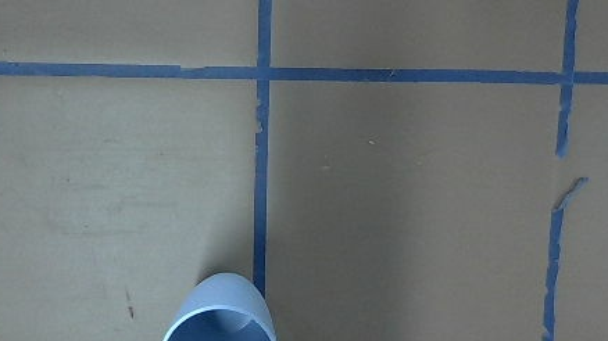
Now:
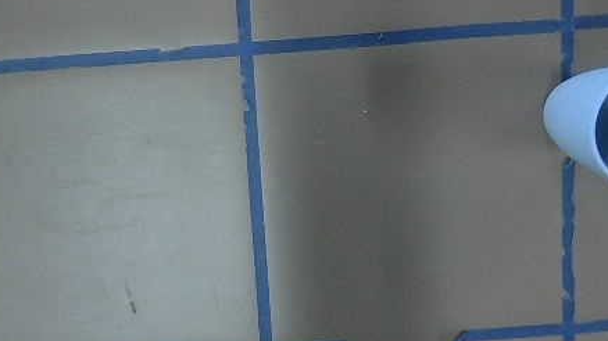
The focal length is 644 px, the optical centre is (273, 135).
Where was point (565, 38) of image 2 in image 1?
[564, 90]
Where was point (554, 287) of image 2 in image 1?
[535, 324]
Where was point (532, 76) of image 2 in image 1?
[530, 123]
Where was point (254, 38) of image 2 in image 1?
[272, 64]
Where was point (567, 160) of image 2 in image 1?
[557, 204]
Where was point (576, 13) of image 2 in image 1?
[576, 68]
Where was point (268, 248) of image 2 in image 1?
[267, 265]
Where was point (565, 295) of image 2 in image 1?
[545, 332]
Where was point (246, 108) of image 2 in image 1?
[258, 130]
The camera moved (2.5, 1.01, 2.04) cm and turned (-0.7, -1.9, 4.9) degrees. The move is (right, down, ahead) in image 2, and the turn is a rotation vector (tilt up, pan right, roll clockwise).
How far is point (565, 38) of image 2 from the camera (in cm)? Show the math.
Match in image 1: (564, 90)
Lens distortion: small
With the camera's turn undone = (564, 90) rotated by (0.7, 1.9, -4.9) degrees = (585, 55)
Disparity in x = 585 - 565 = 20 px
Pixels from centre = 585 - 273 = 312 px
Depth = (focal length × move right - pixels from centre × move ahead) / disparity = (644 × 2.5 - 312 × 2.04) / 20 = (1610 - 636.48) / 20 = 973.52 / 20 = 48.7 cm
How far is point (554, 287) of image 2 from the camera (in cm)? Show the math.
Match in image 1: (535, 324)
Lens distortion: small
With the camera's turn undone = (535, 324) rotated by (0.7, 1.9, -4.9) degrees = (574, 294)
Disparity in x = 574 - 554 = 20 px
Pixels from centre = 574 - 273 = 301 px
Depth = (focal length × move right - pixels from centre × move ahead) / disparity = (644 × 2.5 - 301 × 2.04) / 20 = (1610 - 614.04) / 20 = 995.96 / 20 = 49.8 cm
